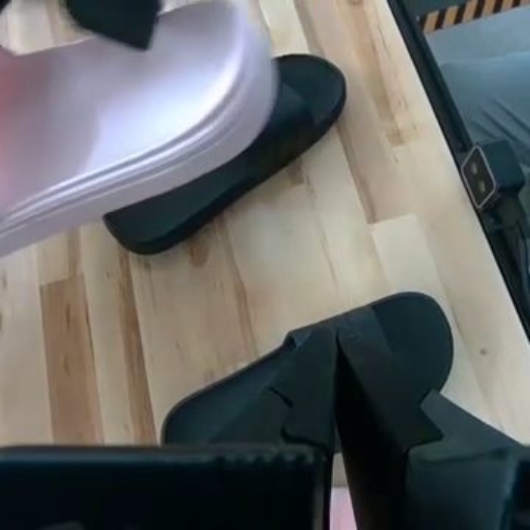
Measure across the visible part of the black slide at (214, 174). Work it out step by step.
Real span ≈ 25.4 cm
Opposite edges: (132, 250), (333, 66)
Span in the image = √((333 − 132)² + (250 − 66)²) = 273 px
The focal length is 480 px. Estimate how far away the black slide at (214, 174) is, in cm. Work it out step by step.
Distance = focal length × real span ÷ span in the image = 480 × 25.4 ÷ 273 = 44.7 cm
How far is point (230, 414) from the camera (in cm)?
37.0
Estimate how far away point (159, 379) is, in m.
0.409
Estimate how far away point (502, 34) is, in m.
1.490
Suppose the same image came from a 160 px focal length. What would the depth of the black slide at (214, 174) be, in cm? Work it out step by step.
Distance = focal length × real span ÷ span in the image = 160 × 25.4 ÷ 273 = 14.9 cm
